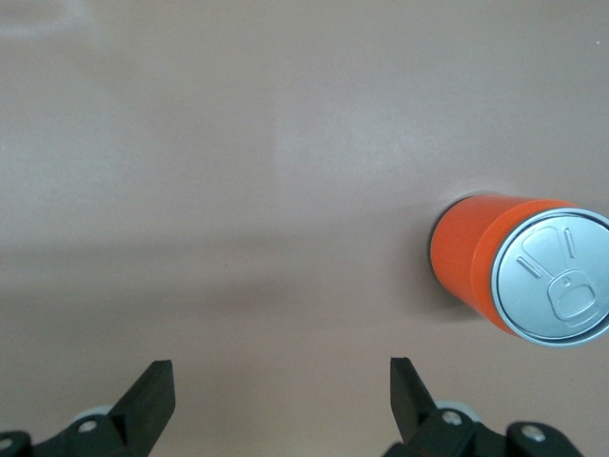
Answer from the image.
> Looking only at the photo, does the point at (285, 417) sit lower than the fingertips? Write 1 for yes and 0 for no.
1
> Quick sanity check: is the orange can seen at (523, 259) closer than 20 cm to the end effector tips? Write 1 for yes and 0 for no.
0
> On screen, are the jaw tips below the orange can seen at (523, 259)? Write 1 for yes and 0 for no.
1
